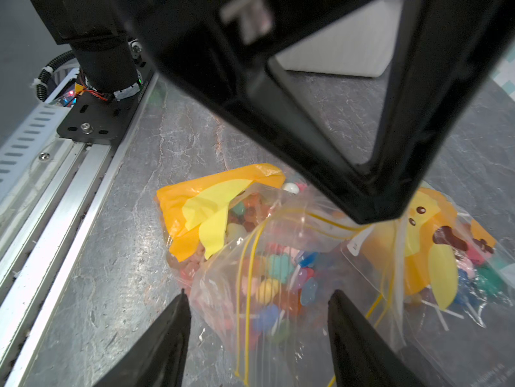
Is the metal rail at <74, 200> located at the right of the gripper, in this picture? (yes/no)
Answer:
no
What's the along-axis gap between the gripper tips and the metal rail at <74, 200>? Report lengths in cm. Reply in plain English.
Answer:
Along the tool axis, the metal rail at <74, 200> sits beyond the tool tip by 12.9 centimetres.
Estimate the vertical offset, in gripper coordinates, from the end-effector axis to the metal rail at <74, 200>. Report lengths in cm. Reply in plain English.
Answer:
In the gripper's own frame, the vertical correction needed to align with the metal rail at <74, 200> is 2.3 centimetres down.
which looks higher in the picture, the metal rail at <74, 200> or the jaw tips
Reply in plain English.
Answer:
In the picture, the metal rail at <74, 200> appears higher than the jaw tips.
